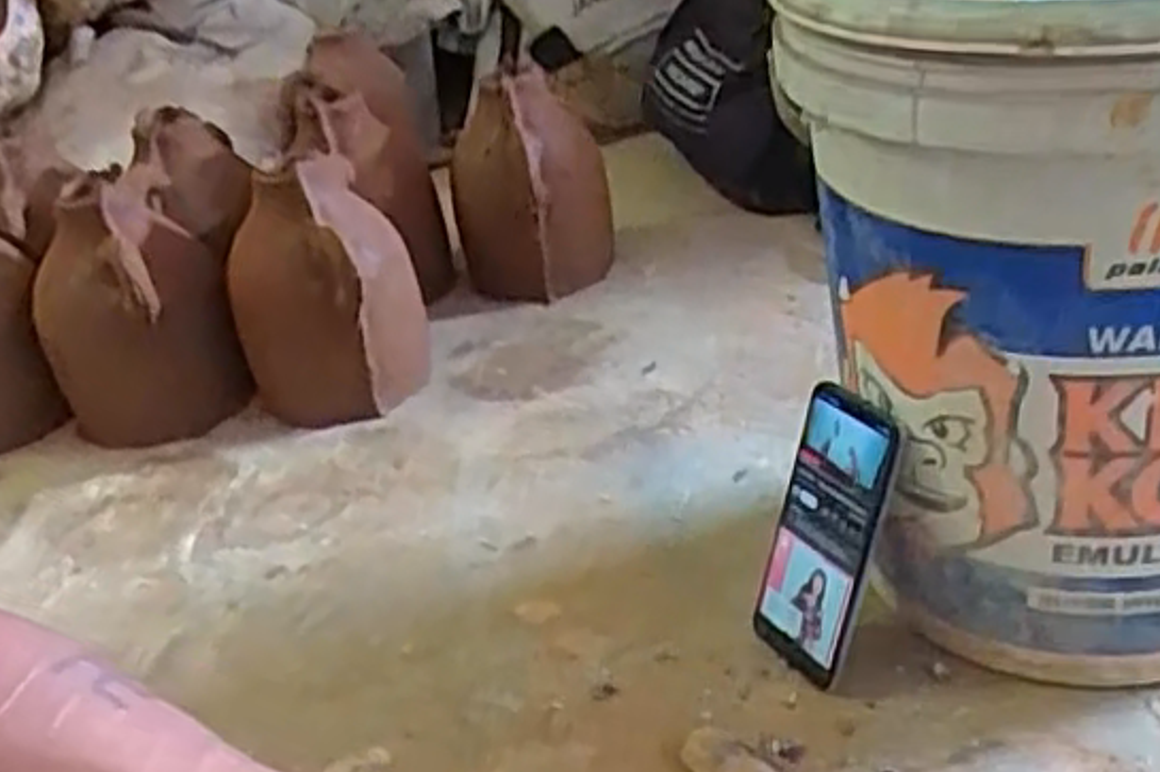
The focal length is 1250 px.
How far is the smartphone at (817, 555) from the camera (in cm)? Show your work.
Edge pixels: (861, 398), (791, 667)
Physical span parallel to the image plane ≈ 15.8 cm
Span in the image = sqrt((861 - 791)^2 + (667 - 398)^2) = 278 px
Depth = focal length * physical span / span in the image = 1250 * 15.8 / 278 = 71.0 cm
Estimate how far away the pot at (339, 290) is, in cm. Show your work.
Edge pixels: (320, 152), (320, 428)
Physical span parallel to the image plane ≈ 22.8 cm
Span in the image = 428 - 152 = 276 px
Depth = focal length * physical span / span in the image = 1250 * 22.8 / 276 = 103.3 cm
